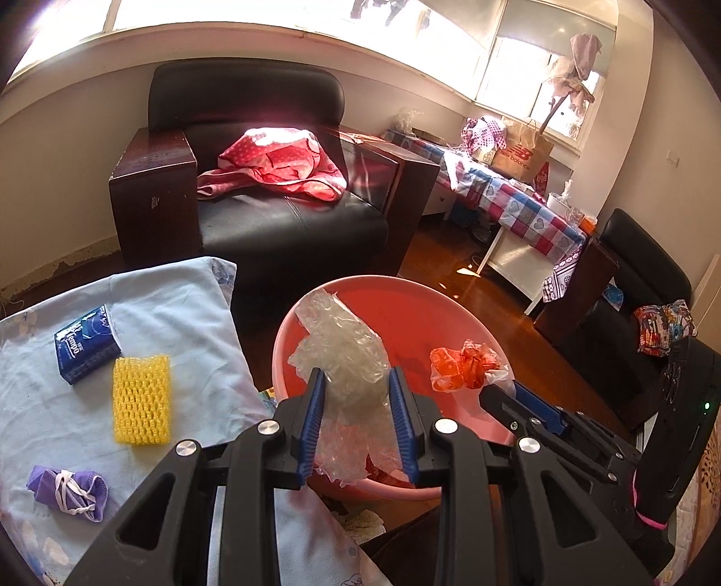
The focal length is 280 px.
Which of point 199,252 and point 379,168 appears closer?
point 199,252

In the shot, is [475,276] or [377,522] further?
[475,276]

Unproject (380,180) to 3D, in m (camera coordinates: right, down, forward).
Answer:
(0.070, -0.390, 0.803)

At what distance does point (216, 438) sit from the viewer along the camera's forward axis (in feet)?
0.58

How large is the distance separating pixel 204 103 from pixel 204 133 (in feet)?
0.41

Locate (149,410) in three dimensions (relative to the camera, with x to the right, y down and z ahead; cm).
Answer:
(-16.2, 8.1, 16.0)

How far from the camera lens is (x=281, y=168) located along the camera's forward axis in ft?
2.56

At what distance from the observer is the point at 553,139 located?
1300 mm

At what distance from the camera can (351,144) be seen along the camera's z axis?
2.776ft

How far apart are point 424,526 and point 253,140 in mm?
913

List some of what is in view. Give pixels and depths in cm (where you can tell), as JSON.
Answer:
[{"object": "blue tissue pack", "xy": [86, 345]}, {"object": "pink basin", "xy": [406, 307], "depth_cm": 32.2}, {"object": "light blue cloth", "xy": [180, 316], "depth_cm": 23.8}, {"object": "yellow foam net", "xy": [142, 399]}, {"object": "clear crumpled plastic wrap", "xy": [343, 356]}, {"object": "purple face mask", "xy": [68, 494]}]

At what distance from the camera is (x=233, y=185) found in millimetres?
684

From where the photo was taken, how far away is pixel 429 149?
4.441ft

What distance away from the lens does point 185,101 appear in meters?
0.61

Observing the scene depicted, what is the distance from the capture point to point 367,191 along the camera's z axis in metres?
0.87

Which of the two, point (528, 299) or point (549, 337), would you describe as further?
point (528, 299)

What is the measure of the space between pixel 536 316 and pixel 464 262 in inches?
20.56

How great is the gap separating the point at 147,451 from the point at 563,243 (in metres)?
1.47
